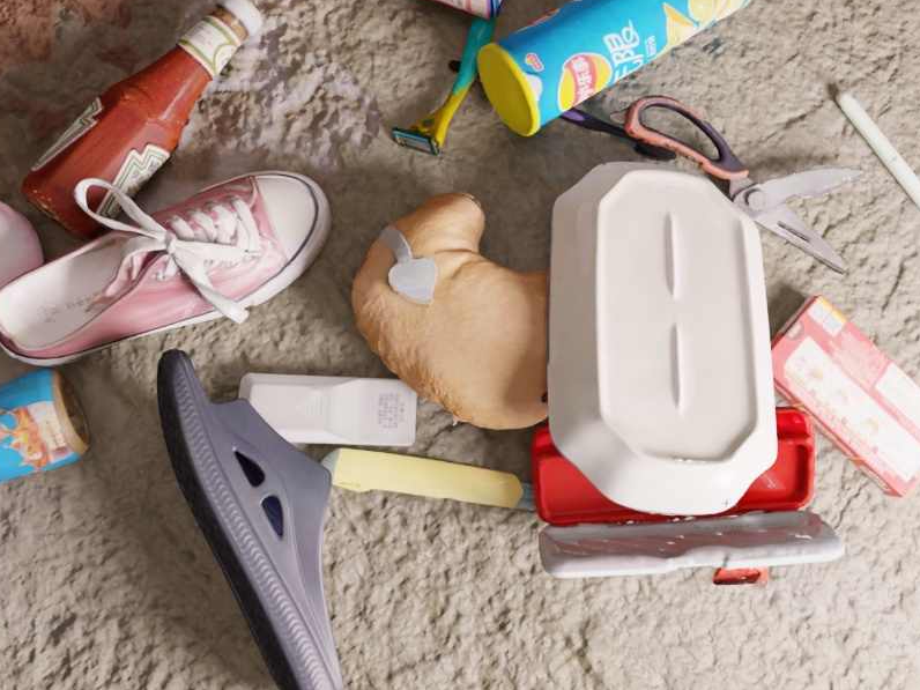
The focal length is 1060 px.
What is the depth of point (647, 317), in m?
0.71
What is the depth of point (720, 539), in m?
0.68
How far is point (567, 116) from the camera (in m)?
0.81
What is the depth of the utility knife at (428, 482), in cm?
76.0
